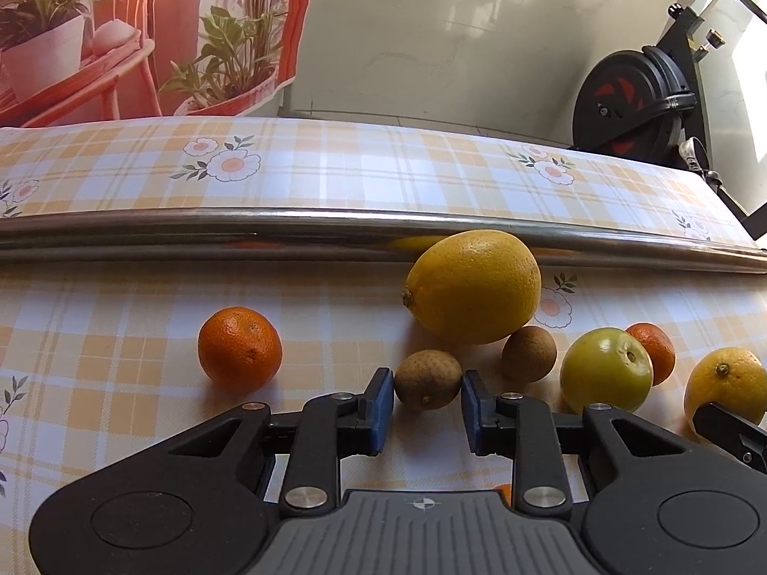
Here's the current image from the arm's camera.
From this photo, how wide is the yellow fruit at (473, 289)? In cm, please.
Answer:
6 cm.
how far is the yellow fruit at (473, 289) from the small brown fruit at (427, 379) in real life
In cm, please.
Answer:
5 cm.
